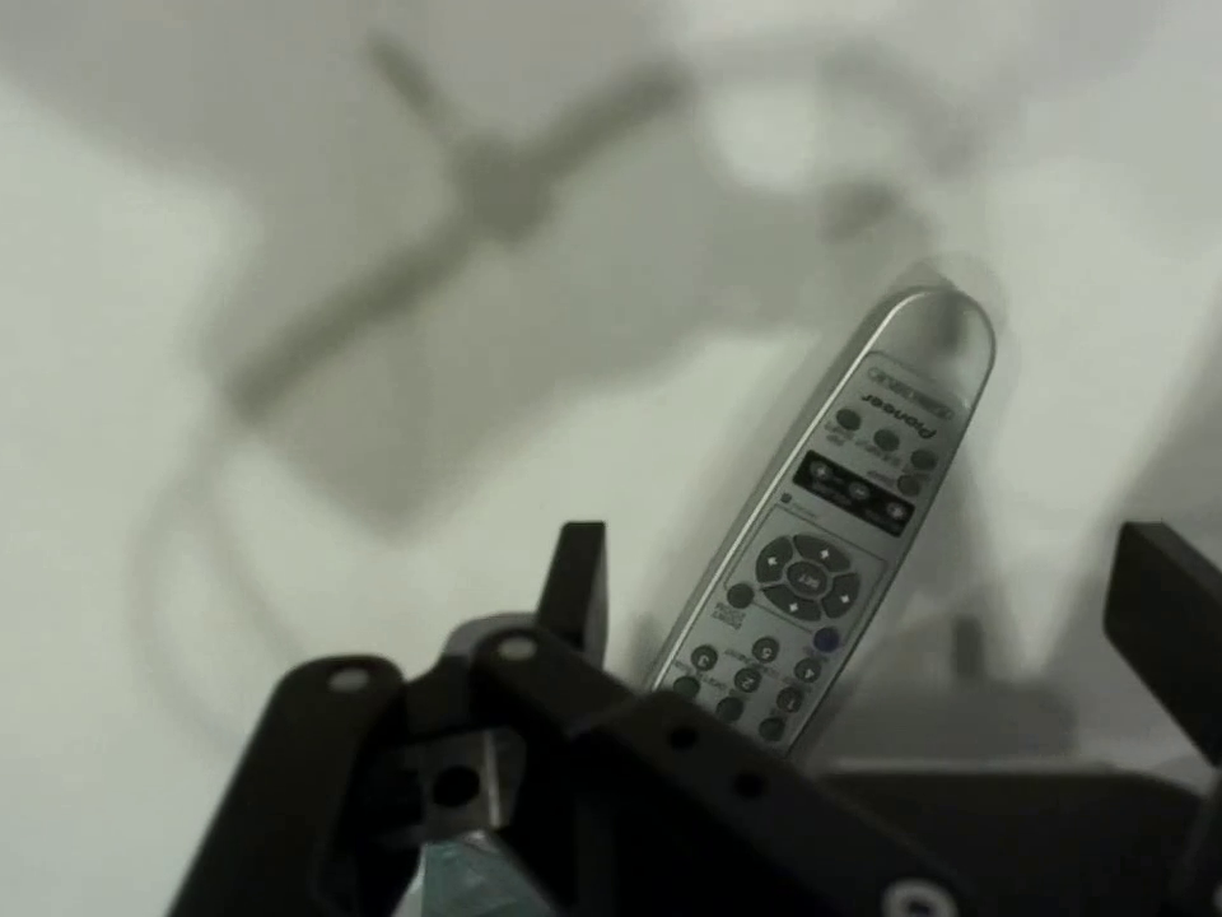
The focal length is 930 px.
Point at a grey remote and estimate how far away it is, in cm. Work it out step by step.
Position in the image: (820, 521)
Endpoints: (766, 468), (912, 548)
Apparent span = √((912 − 766)² + (548 − 468)²) = 166 px
Real span ≈ 4.6 cm
Depth = focal length × real span / apparent span = 930 × 4.6 / 166 = 25.8 cm
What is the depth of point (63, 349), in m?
0.250
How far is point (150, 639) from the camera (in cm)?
26.5
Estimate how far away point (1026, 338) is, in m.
0.271
